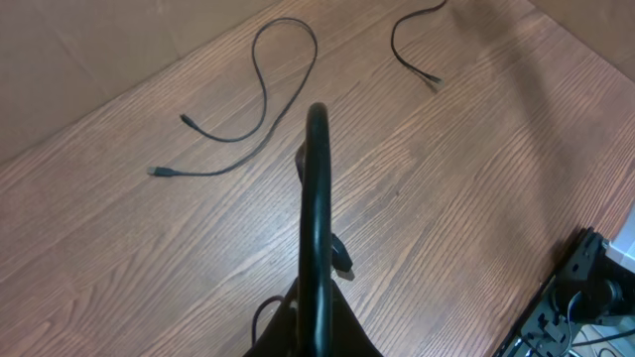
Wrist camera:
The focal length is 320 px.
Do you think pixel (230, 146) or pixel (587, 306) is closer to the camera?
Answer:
pixel (587, 306)
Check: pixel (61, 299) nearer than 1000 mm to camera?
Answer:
yes
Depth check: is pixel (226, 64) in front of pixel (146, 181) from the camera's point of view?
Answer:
no
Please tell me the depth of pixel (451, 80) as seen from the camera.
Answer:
669 mm
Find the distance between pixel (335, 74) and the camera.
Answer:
642 mm
